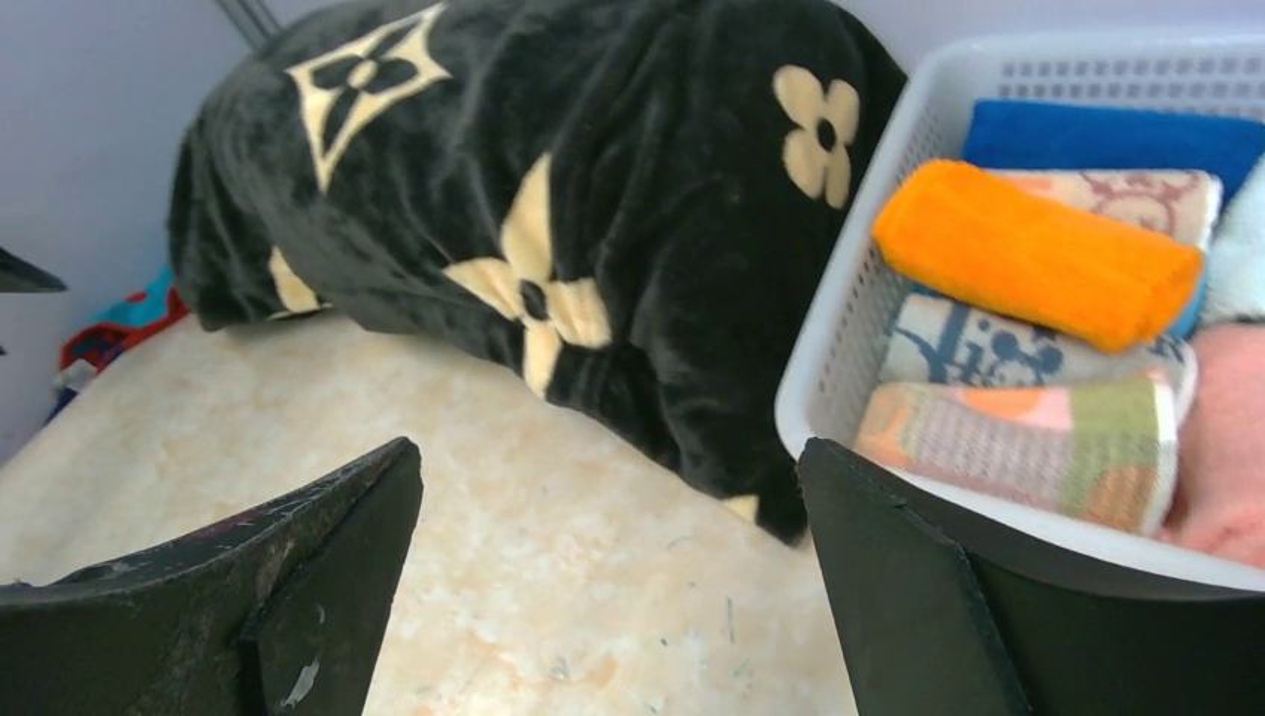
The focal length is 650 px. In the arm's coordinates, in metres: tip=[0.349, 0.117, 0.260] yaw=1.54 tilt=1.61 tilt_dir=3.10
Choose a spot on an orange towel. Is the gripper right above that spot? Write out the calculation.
Orange towel: at (1056, 267)
Spot straight below the gripper: below the image
Offset right in the image ~ 0.178 m
Offset up in the image ~ 0.149 m
Image right, in the arm's axes = (cos(yaw), sin(yaw)) = (cos(1.54), sin(1.54)) = (0.031, 1.000)
Image up, in the arm's axes = (-sin(yaw), cos(yaw)) = (-1.000, 0.031)
Move = offset right * image right + offset up * image up = 0.178 * (0.031, 1.000) + 0.149 * (-1.000, 0.031) = (-0.143, 0.183) m
Goal = tip + move = (0.349, 0.117) + (-0.143, 0.183) = (0.206, 0.300) m
Distance to move = sqrt((-0.143)**2 + 0.183**2) = 0.232 m
Lined up (within 0.02 m)? 0.232 >= 0.02, so no
